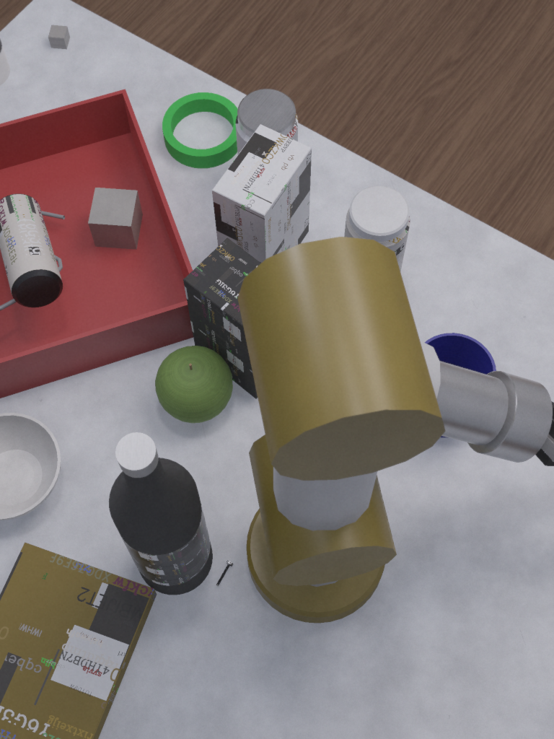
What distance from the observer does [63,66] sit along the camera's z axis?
130.5cm

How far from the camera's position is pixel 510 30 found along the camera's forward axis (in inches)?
89.49

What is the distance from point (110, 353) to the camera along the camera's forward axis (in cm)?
110.3

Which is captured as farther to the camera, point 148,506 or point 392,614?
point 392,614

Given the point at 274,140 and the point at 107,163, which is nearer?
the point at 274,140

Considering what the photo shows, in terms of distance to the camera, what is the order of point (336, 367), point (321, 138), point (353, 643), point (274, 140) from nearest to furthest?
point (336, 367) → point (353, 643) → point (274, 140) → point (321, 138)

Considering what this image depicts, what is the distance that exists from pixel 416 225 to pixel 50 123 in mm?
445

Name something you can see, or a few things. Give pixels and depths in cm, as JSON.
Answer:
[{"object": "bottle", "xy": [159, 517], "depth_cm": 82.6}, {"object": "box", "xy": [265, 195], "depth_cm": 102.7}]

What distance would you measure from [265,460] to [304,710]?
10.64 inches

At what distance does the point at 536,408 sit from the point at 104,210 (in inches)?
21.89

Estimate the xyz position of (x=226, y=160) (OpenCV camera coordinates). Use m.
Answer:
(-0.062, -0.253, 1.236)

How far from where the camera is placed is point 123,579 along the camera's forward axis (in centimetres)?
99.6

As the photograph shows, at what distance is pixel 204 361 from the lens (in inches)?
41.03

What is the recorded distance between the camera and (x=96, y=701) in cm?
94.7

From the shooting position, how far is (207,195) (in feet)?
3.996

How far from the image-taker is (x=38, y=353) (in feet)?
3.451

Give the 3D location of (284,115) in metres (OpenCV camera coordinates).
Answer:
(0.008, -0.278, 1.116)

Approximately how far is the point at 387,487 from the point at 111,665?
1.077 feet
